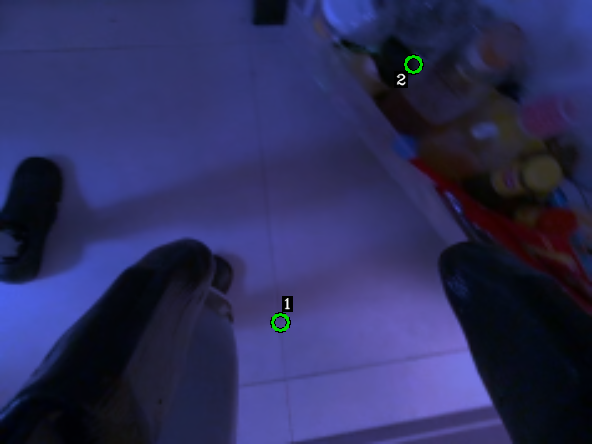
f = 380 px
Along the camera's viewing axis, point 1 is 62.7 cm out.
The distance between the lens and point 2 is 40.8 cm.
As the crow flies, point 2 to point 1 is 43.5 cm.
